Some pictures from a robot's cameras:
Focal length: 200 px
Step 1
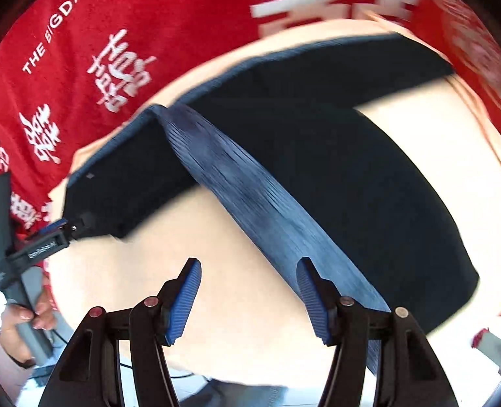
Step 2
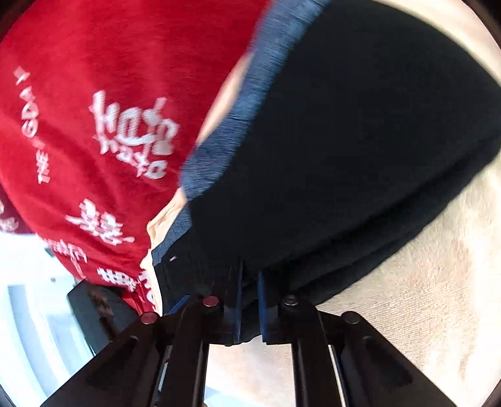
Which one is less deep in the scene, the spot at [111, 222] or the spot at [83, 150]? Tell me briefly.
It's the spot at [83, 150].

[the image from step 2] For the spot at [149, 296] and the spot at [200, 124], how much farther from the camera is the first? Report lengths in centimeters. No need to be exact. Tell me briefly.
The spot at [149, 296] sits 46 cm further back.

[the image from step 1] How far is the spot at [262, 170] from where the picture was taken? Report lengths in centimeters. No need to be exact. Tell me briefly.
It's about 16 cm away.

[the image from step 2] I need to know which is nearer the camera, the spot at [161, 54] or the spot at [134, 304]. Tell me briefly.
Pretty sure it's the spot at [161, 54].

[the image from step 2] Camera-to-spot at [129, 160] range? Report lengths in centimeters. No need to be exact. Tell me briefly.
Roughly 28 cm from the viewpoint.

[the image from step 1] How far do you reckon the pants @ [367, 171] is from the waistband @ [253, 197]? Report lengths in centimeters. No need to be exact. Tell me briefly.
approx 11 cm

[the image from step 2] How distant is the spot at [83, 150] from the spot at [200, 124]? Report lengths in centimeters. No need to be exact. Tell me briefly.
Close to 22 cm.

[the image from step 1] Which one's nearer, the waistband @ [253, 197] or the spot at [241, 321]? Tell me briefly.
Should be the waistband @ [253, 197].

